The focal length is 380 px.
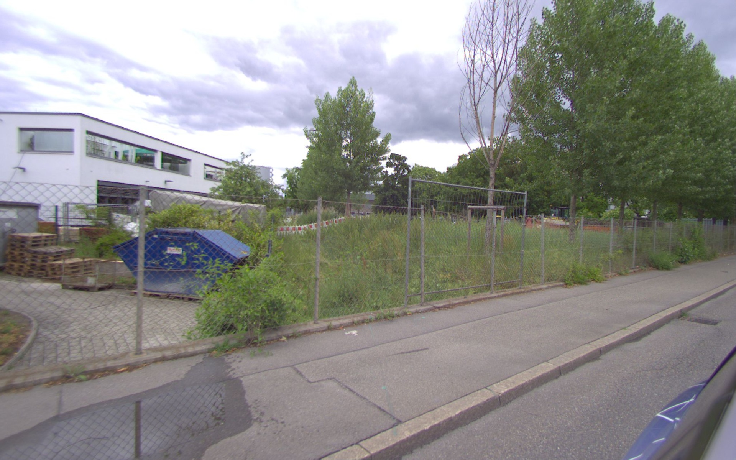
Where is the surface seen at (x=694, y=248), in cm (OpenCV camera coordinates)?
(1305, 87, 1499)

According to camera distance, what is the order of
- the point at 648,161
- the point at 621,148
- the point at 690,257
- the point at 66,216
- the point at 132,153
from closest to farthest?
the point at 648,161 < the point at 621,148 < the point at 690,257 < the point at 66,216 < the point at 132,153

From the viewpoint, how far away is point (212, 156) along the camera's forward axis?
128 ft

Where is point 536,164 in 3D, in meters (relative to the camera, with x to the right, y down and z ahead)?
(6.50, -2.20, 14.27)

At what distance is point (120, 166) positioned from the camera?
85.1ft

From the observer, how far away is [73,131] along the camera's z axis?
22.5 m

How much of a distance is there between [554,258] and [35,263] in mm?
17470

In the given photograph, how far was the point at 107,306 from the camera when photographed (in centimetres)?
1051

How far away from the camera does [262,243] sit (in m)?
12.4

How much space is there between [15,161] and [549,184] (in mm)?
29612

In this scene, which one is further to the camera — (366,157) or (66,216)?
(366,157)

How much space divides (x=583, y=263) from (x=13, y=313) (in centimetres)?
1393

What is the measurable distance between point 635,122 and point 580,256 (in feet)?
15.5

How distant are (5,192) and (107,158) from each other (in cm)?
577

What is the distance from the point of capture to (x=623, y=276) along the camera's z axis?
1049 centimetres

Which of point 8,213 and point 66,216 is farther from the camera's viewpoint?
point 66,216

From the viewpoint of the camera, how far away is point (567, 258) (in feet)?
31.6

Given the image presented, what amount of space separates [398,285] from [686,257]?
1252 centimetres

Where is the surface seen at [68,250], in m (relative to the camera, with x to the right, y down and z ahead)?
(-11.88, 0.95, 15.36)

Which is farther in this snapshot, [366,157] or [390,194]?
[390,194]

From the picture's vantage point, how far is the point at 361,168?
2616 centimetres

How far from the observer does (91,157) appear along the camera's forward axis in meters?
23.4

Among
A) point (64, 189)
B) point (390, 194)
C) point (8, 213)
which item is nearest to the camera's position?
point (8, 213)
